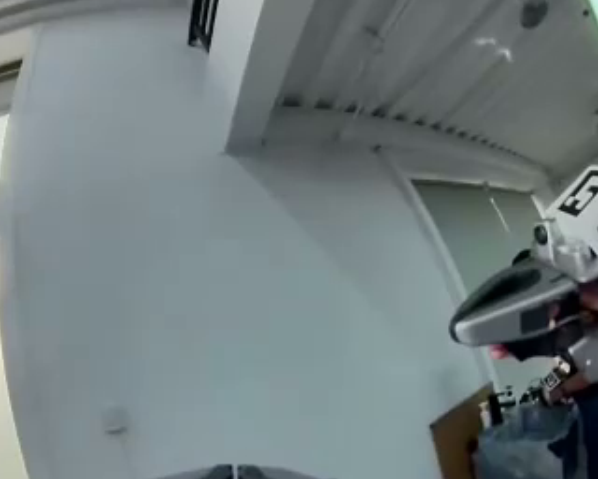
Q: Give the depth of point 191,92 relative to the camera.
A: 168.4 centimetres
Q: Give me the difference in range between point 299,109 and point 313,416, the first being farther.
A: 84.7 centimetres
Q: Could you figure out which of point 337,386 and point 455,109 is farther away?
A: Point 455,109
